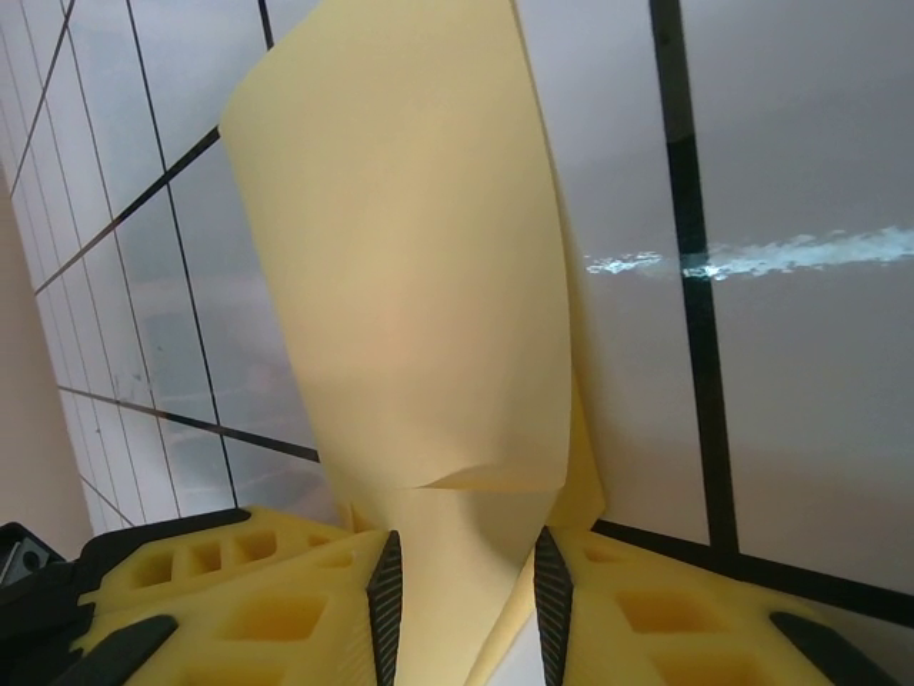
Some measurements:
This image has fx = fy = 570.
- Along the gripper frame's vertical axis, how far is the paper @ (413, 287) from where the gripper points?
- up: 1.3in
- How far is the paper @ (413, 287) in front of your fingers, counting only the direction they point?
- 1.5in
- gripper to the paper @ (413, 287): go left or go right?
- left
